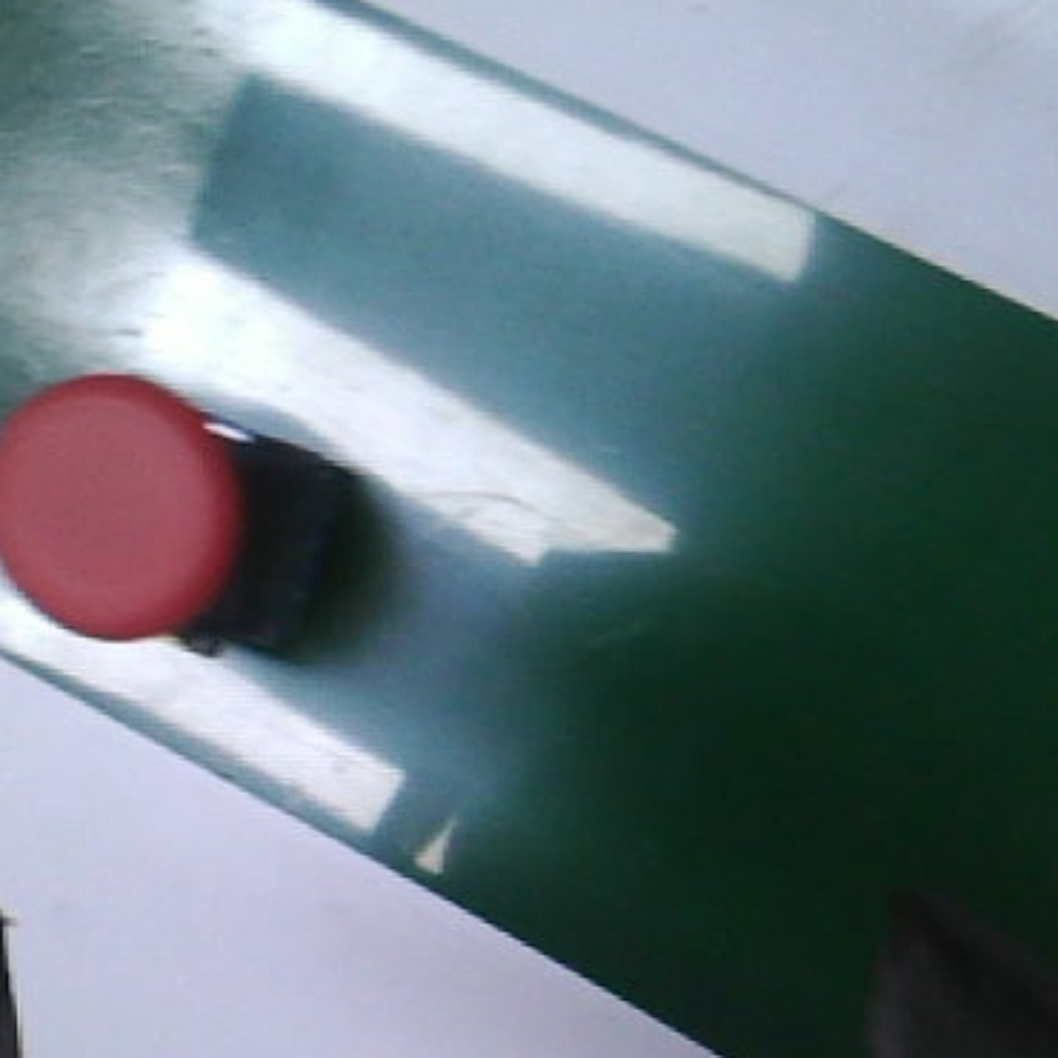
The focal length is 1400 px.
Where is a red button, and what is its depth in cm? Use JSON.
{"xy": [112, 493], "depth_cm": 15.6}
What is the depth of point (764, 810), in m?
0.259
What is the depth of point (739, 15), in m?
0.326
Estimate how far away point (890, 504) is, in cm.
25.5
